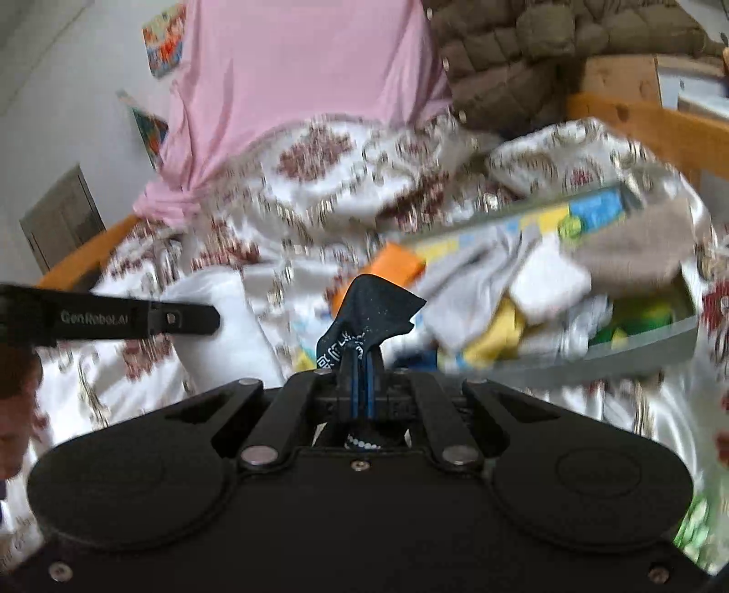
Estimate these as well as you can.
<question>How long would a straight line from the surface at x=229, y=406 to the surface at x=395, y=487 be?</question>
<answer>I'd say 1.8 inches.</answer>
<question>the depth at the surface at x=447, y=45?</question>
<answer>Close to 21.5 inches.</answer>
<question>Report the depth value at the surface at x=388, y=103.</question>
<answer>I'd say 32.9 inches.</answer>
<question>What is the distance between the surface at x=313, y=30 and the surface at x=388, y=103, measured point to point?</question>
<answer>I get 12.2 inches.</answer>
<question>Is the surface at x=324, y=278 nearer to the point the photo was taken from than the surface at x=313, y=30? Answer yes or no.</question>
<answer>Yes.</answer>
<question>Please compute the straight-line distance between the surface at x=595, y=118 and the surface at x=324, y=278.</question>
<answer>It's about 18.8 inches.</answer>
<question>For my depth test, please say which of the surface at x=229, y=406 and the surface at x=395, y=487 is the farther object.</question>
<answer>The surface at x=229, y=406, by depth.</answer>
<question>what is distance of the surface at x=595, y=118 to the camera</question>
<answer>That's 13.8 inches.</answer>
